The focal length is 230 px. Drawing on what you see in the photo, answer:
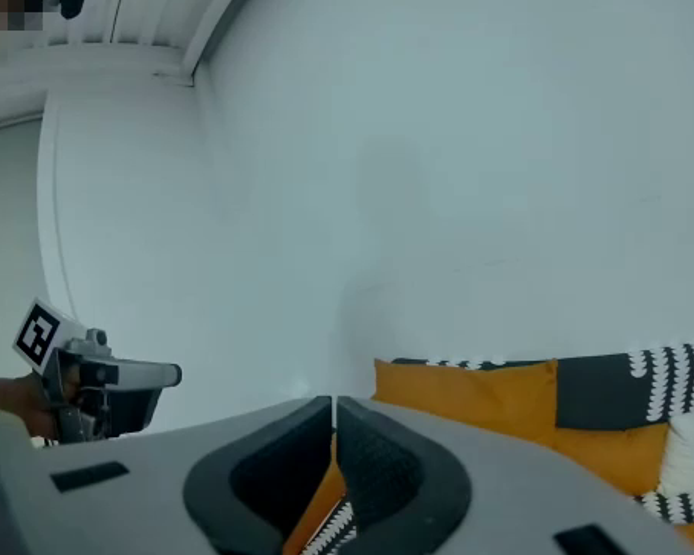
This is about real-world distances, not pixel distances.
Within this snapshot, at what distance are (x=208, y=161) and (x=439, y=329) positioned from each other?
5.244 ft

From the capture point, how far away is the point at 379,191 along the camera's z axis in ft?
2.37

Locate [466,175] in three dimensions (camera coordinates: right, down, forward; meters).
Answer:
(0.321, -0.273, 0.553)

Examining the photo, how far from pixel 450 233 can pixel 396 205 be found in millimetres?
186

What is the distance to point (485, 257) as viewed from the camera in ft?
1.90

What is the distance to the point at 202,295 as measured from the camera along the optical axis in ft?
3.70

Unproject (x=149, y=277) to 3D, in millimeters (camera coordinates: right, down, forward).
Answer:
(-994, -4, 934)

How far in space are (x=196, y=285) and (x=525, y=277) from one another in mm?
1414

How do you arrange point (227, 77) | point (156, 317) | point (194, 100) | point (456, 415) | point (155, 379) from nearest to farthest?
point (155, 379), point (456, 415), point (156, 317), point (227, 77), point (194, 100)

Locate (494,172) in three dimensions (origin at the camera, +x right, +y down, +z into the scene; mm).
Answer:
(378, -269, 509)

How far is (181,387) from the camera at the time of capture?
949 millimetres

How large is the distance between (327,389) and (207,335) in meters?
0.72

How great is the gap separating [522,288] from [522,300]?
0.03 m

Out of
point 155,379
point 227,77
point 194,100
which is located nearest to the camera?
point 155,379

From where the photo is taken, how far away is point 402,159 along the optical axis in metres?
0.65

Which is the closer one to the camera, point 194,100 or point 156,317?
point 156,317

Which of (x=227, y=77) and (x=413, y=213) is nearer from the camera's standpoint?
(x=413, y=213)

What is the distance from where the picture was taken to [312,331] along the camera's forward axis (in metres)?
1.10

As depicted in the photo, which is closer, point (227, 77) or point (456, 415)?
point (456, 415)

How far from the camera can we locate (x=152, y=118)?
3.233ft

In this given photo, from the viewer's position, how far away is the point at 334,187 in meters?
0.82

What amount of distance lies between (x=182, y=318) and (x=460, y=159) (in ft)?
4.48

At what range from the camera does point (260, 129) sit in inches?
38.58
